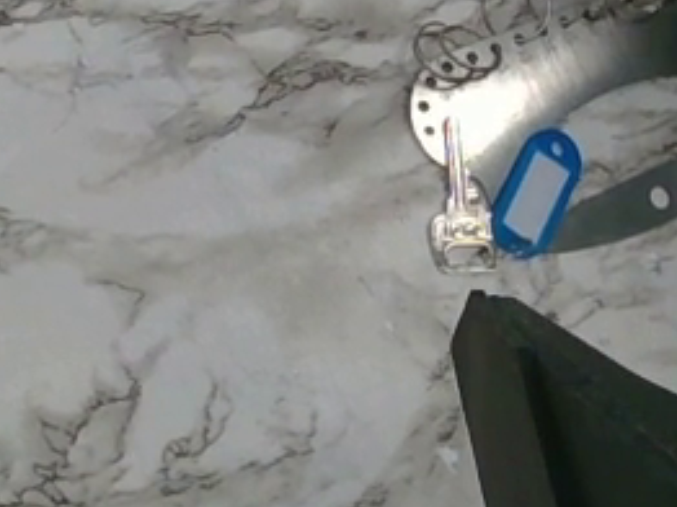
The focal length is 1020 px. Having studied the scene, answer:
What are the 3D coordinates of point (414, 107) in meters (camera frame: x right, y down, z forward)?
(0.025, -0.050, 0.345)

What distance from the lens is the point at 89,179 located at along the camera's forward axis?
1.006 feet

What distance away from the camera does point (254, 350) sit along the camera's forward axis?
1.025ft

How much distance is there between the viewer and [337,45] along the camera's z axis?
13.44 inches

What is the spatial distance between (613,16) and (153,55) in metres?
0.171

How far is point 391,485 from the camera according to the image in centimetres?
31.8

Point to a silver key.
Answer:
(450, 210)

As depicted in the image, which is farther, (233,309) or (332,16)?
(332,16)

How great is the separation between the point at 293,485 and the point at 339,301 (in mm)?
58

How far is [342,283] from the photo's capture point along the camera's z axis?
0.325 meters

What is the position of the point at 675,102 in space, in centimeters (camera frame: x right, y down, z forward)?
(12.2, -5.5, 37.7)

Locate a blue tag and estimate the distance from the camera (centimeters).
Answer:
[536,195], 35.0 centimeters

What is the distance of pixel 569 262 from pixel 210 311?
0.409 feet

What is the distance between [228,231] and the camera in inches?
12.49

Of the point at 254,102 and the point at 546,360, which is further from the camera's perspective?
the point at 254,102

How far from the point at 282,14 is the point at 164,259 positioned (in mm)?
94

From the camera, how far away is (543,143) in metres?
0.355

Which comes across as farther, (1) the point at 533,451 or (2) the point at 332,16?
(2) the point at 332,16

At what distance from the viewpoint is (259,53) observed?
0.332 meters
